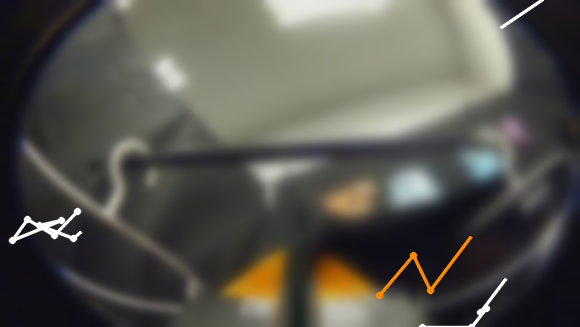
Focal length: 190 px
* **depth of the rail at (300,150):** 13.6 cm.
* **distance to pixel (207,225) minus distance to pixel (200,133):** -14.4 cm.
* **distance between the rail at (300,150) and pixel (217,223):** 61.9 cm.
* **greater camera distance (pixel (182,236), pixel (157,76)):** Pixel (157,76).
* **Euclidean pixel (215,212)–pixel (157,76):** 68.5 cm.
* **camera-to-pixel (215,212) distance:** 64.1 cm.
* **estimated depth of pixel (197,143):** 68.7 cm.
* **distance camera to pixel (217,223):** 62.1 cm.
